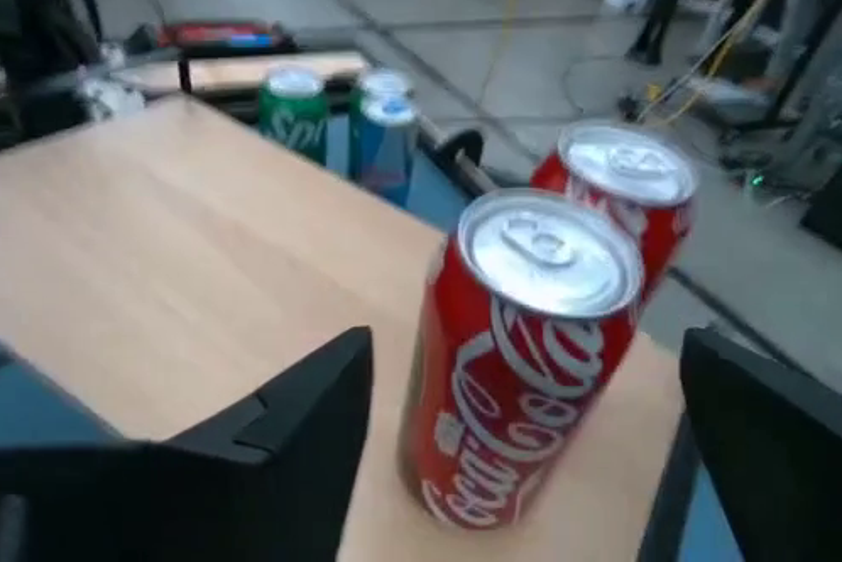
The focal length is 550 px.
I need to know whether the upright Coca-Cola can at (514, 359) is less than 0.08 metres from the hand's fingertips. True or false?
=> true
